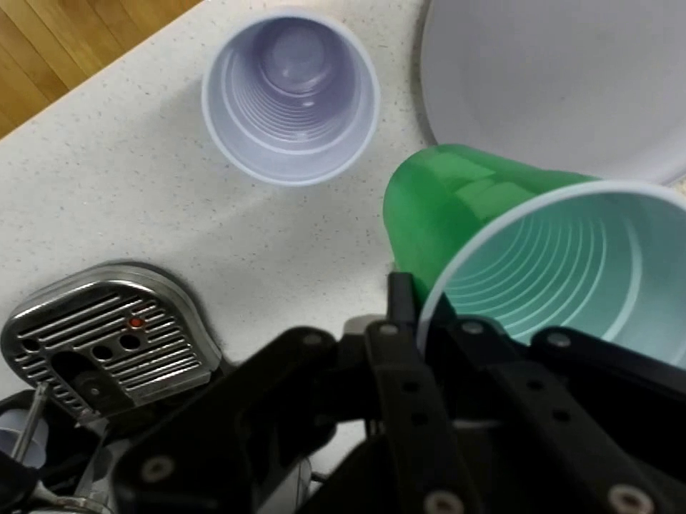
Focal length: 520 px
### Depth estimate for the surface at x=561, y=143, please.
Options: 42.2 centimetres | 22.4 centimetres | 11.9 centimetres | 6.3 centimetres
42.2 centimetres

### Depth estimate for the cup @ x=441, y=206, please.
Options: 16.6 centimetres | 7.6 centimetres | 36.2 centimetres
16.6 centimetres

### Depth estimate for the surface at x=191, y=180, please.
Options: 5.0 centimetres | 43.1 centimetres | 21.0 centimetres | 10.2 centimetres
43.1 centimetres

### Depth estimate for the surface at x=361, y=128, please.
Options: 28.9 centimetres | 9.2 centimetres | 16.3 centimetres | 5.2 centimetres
28.9 centimetres

